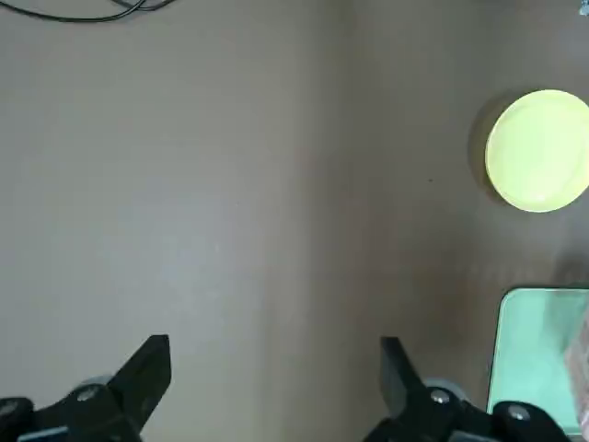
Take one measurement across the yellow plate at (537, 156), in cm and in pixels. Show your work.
Physical size ≈ 18.4 cm
Edges: (537, 91), (537, 211)
Size in the image = 211 - 91 = 120 px
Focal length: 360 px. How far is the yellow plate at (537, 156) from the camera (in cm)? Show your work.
Depth = focal length · physical size / size in the image = 360 · 18.4 / 120 = 55.2 cm
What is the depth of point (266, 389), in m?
0.592
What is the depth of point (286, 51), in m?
0.523
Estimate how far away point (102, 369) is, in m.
0.571
